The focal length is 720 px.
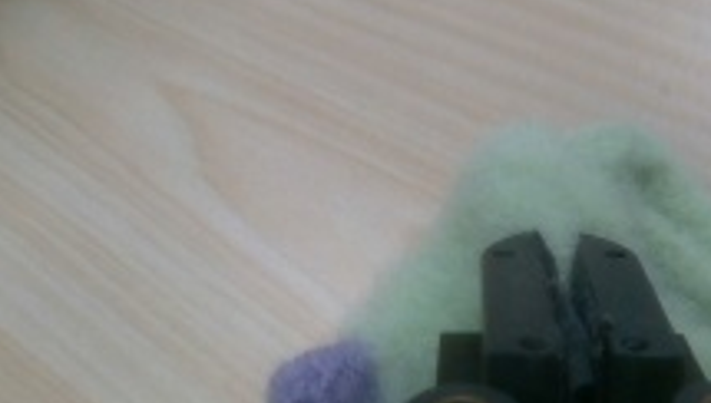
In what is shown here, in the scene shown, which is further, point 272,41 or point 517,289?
point 272,41

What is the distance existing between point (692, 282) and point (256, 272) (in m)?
0.093

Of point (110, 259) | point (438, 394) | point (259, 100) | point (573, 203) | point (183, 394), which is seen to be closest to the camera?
point (438, 394)

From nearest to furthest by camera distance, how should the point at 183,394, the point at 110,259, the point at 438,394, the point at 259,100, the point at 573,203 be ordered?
the point at 438,394, the point at 573,203, the point at 183,394, the point at 110,259, the point at 259,100

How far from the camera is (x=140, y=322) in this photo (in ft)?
0.539

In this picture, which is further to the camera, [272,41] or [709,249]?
[272,41]

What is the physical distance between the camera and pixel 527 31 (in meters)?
0.191

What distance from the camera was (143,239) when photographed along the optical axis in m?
0.178

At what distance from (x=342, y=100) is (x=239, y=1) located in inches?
2.13

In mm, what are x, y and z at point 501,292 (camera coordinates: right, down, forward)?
(18, 11, 86)

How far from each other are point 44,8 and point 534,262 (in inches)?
7.71

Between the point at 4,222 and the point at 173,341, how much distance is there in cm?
6.0

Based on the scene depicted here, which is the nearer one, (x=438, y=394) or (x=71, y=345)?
(x=438, y=394)

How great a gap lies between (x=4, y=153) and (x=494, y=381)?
169mm

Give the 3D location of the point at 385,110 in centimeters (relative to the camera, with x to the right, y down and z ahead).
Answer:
(0.8, -2.3, 18.5)

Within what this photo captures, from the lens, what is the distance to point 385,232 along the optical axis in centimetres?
16.3

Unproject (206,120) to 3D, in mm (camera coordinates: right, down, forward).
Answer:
(-37, -21, 196)

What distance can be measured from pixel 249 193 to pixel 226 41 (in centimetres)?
5.5

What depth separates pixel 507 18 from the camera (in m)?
0.195

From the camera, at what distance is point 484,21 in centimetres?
19.7

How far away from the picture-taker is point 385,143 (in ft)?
0.586

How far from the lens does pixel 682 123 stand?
0.533ft

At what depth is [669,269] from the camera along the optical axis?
0.386ft
